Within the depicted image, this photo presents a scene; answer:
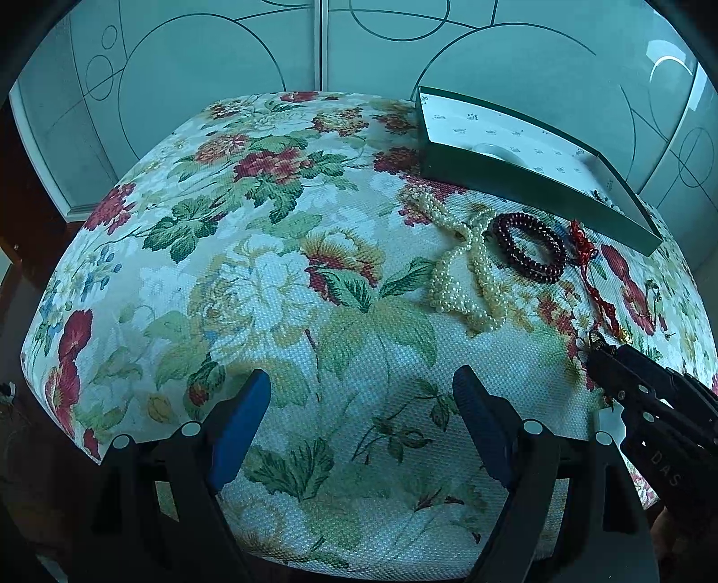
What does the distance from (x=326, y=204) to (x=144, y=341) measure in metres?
0.15

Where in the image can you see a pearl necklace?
[467, 274]

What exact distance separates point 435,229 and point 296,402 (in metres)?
0.14

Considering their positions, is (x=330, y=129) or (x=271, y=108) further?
(x=271, y=108)

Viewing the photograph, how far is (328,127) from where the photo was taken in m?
0.26

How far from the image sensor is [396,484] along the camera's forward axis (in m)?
0.10

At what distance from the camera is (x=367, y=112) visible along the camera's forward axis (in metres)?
0.29

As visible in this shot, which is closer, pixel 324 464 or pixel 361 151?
pixel 324 464

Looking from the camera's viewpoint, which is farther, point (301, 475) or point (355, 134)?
point (355, 134)

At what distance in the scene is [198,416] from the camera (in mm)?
108

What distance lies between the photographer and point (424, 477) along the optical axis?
3.99 inches

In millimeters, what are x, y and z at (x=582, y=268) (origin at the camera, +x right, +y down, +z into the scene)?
(178, -26, 169)

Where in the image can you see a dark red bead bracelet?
(530,247)

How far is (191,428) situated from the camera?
68 mm

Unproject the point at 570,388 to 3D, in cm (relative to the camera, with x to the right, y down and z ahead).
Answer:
(12.4, 5.3, 12.3)

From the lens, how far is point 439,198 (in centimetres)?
19.8

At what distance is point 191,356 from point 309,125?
0.27 metres

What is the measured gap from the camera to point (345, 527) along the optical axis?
8.8cm

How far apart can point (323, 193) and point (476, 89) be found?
368 millimetres
